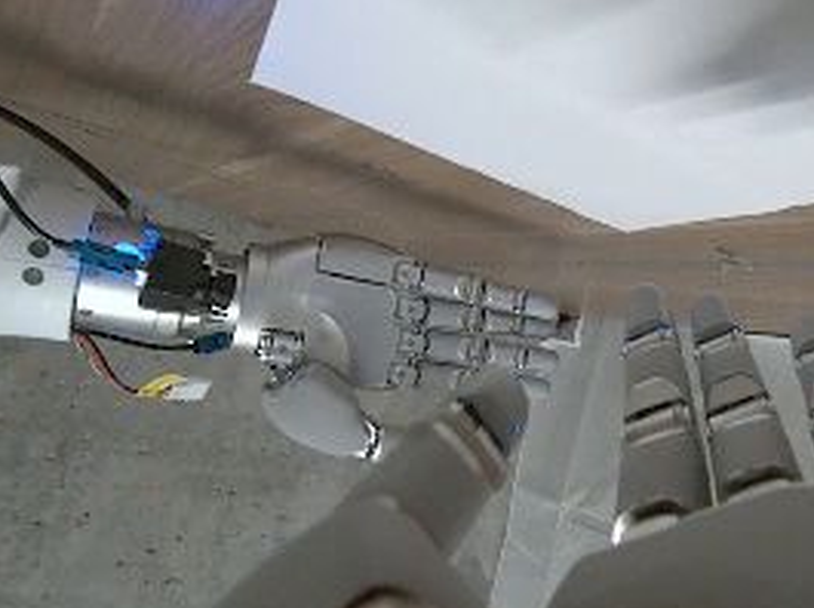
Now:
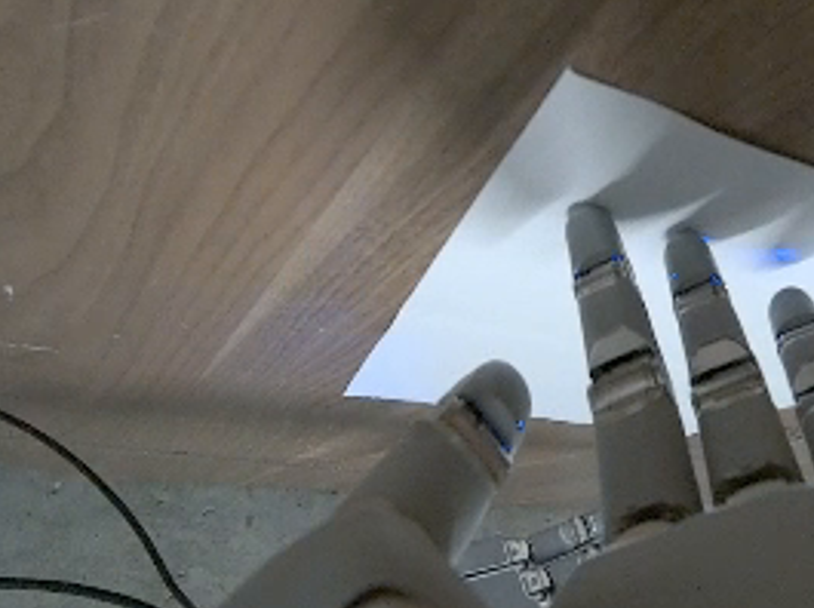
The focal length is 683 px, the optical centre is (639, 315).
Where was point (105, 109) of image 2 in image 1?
out of view
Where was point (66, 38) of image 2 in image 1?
out of view
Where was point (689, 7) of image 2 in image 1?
out of view
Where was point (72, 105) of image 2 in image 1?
out of view
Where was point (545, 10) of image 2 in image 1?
out of view
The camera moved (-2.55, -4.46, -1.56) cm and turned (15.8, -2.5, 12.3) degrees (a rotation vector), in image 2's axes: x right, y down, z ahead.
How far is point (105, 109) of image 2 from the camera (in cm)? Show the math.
Same point in image 1: out of view, so can't triangulate
Depth by eye ≈ 11.3 cm
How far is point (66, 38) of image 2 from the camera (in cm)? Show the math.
Same point in image 1: out of view, so can't triangulate
Depth by eye ≈ 9.9 cm
